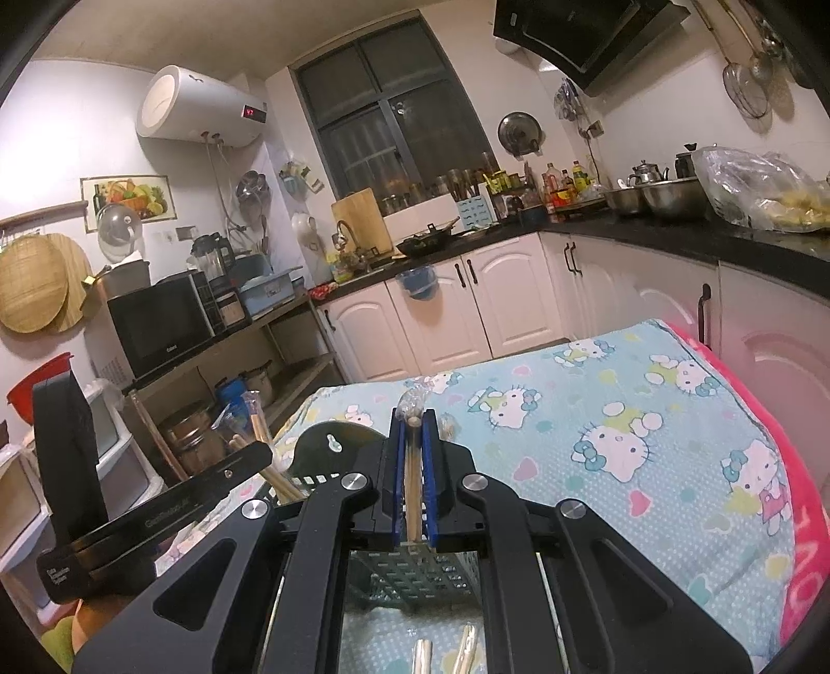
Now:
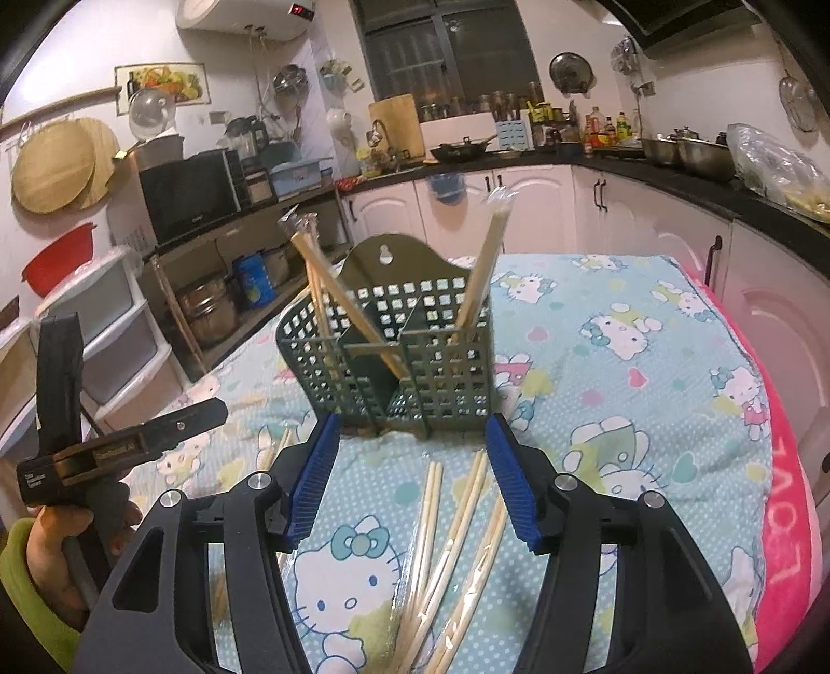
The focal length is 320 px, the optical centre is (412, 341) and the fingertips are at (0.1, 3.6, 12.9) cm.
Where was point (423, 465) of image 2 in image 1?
[411, 643]
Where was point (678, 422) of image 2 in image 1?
[687, 549]
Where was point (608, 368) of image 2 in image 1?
[606, 499]
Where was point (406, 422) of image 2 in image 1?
[390, 601]
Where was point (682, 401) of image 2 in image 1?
[692, 515]
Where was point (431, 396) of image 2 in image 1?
[406, 585]
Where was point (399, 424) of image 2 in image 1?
[383, 602]
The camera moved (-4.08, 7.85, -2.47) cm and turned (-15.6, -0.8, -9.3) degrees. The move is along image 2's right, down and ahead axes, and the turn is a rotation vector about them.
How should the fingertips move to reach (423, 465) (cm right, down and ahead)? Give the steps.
Match in image 1: (411, 643)
Lens distortion: too large to triangulate
Depth ≈ 24.6 cm
Right of the camera ≈ 0.9 cm
Down from the camera ≈ 10.1 cm
From the fingertips = (right, down, depth) − fingertips = (0.9, 10.1, 24.6) − (0.1, 3.6, 12.9) = (0.8, 6.5, 11.7) cm
Between the fingers? no
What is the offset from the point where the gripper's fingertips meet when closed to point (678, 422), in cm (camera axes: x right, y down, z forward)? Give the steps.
Match in image 1: (687, 549)
Lens distortion: too large to triangulate
Depth ≈ 20.0 cm
Right of the camera ≈ 23.3 cm
Down from the camera ≈ 7.1 cm
From the fingertips = (right, down, depth) − fingertips = (23.3, 7.1, 20.0) − (0.1, 3.6, 12.9) = (23.2, 3.5, 7.1) cm
Between the fingers? no
